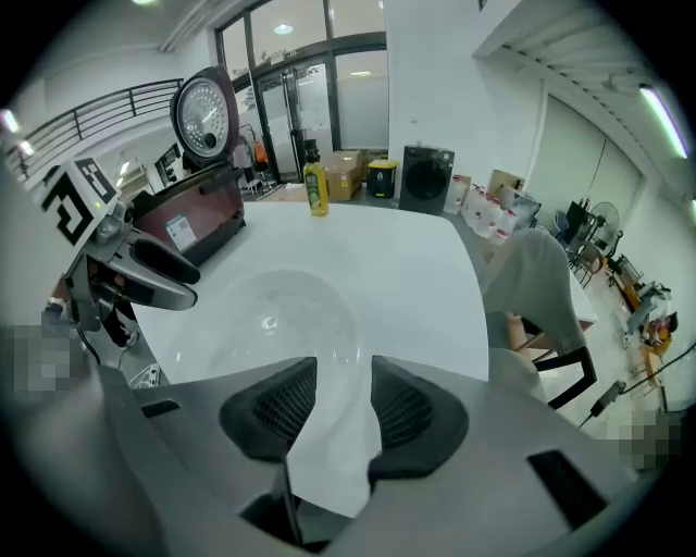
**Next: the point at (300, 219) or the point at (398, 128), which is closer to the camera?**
The point at (300, 219).

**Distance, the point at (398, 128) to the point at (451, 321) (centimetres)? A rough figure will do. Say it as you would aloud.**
Two hundred eighty-six centimetres.

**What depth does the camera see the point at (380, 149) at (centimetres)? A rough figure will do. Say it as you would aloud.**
Two hundred forty centimetres.

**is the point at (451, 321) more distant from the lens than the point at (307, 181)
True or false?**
False.

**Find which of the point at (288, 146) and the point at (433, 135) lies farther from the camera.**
The point at (288, 146).

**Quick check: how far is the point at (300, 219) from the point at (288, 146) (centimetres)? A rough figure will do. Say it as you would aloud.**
Three hundred forty-nine centimetres.

